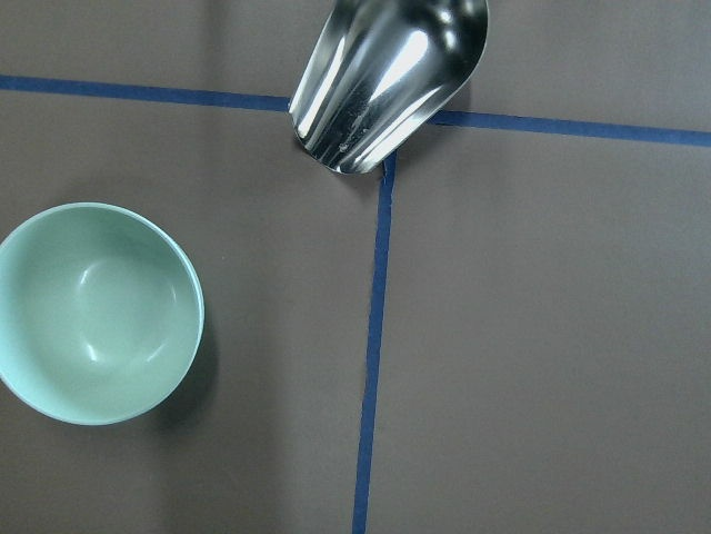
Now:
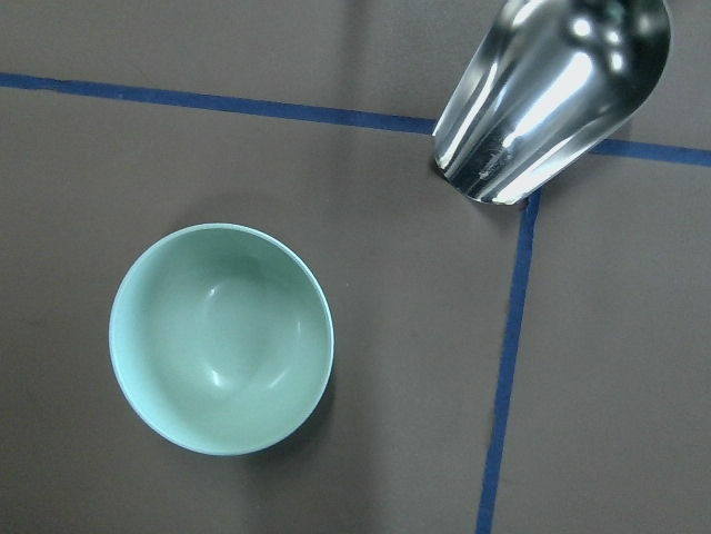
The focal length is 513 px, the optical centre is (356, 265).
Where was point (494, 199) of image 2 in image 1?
[353, 166]
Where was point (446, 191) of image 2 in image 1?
[309, 165]
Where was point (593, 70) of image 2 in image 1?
[430, 45]
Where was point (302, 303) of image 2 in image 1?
[176, 278]
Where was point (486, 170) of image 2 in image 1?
[344, 143]
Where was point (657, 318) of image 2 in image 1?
[503, 270]
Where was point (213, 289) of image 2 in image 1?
[90, 270]
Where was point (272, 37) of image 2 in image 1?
[133, 22]
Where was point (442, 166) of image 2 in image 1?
[301, 136]
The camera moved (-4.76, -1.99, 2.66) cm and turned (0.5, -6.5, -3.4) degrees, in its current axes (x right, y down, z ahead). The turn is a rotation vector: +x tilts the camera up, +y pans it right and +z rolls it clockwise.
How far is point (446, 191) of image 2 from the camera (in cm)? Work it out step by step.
Match in image 1: (309, 165)
Lens distortion: small
Without the rotation = (309, 165) rotated by (-0.5, 6.5, 3.4) degrees = (373, 169)
Parallax in x = 373 - 446 = -73 px
Pixels from centre = 373 - 356 = 17 px
Depth = (focal length · move right - pixels from centre · move ahead) / parallax = (513 · (-4.76) - 17 · 2.66) / (-73) = (-2441.88 - 45.22) / (-73) = -2487.1 / (-73) = 34.1 cm
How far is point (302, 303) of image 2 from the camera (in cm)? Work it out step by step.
Match in image 1: (176, 278)
Lens distortion: small
Without the rotation = (176, 278) rotated by (-0.5, 6.5, 3.4) degrees = (239, 273)
Parallax in x = 239 - 302 = -63 px
Pixels from centre = 239 - 356 = -117 px
Depth = (focal length · move right - pixels from centre · move ahead) / parallax = (513 · (-4.76) - (-117) · 2.66) / (-63) = (-2441.88 - (-311.22)) / (-63) = -2130.66 / (-63) = 33.8 cm
